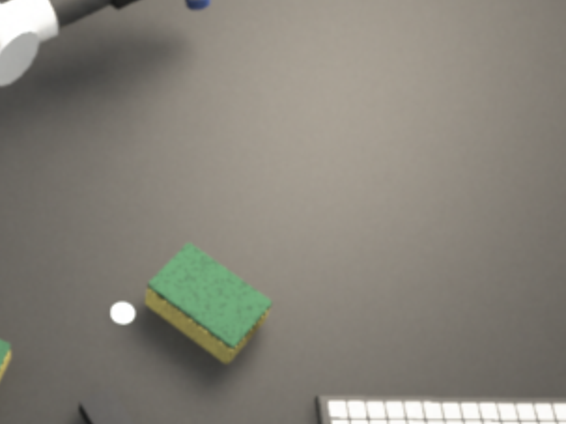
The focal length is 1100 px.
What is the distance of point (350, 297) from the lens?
1186mm

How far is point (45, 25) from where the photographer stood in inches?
46.17

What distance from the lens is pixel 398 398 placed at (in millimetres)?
1112

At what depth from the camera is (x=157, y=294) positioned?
3.596 ft

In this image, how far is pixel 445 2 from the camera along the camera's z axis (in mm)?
1491
